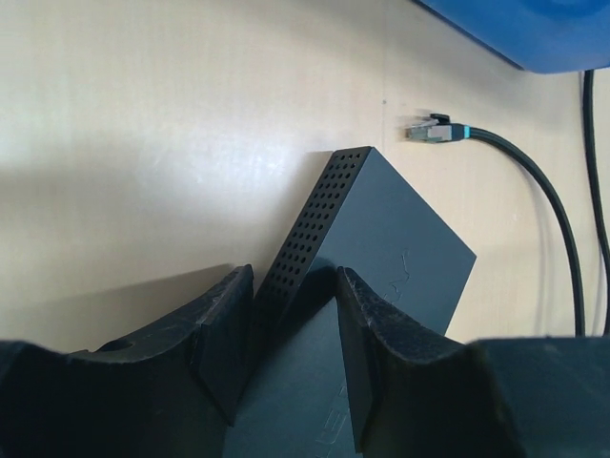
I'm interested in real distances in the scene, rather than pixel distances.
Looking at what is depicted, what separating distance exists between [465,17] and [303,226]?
0.139m

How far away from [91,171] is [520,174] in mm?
264

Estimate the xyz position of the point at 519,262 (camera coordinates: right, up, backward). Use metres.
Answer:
(0.157, -0.021, -0.273)

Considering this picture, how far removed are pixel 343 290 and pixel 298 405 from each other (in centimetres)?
5.7

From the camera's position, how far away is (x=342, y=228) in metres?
0.149

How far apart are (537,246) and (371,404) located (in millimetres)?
273

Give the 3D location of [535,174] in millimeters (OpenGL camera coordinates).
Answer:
(163, 43, -264)

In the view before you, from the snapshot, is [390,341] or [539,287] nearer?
[390,341]

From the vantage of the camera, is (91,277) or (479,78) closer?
(91,277)

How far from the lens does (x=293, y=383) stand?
142 mm

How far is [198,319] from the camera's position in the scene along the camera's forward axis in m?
0.091

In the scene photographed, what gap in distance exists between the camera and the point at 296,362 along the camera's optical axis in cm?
14.2

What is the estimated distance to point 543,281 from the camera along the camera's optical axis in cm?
29.8

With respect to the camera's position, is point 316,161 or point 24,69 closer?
point 24,69

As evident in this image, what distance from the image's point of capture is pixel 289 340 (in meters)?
0.139

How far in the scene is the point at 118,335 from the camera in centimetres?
12.5

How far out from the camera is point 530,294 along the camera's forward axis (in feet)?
0.945

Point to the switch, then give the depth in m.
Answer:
[400,248], 0.169 m
